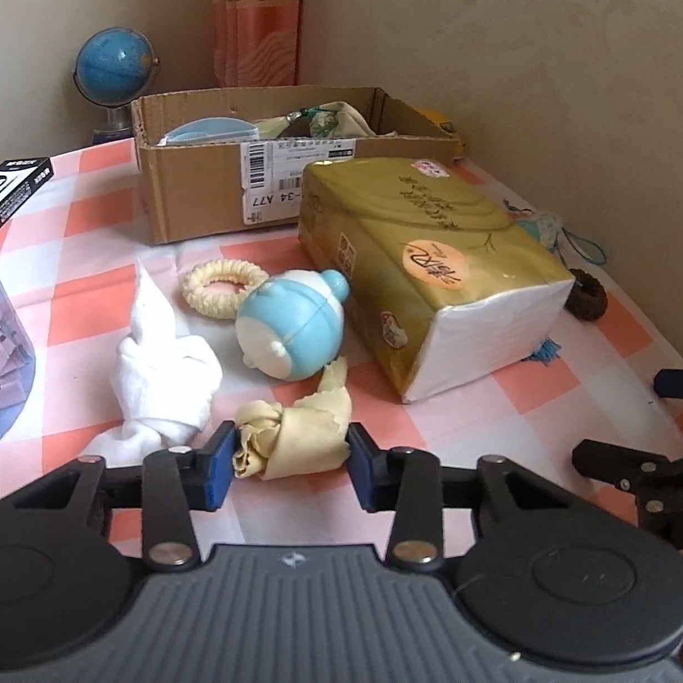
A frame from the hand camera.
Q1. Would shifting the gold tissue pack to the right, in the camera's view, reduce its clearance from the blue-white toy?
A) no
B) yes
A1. A) no

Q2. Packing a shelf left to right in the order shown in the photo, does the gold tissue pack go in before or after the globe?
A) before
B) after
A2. B) after

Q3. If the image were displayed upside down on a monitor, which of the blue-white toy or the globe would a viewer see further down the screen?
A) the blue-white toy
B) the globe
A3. B) the globe

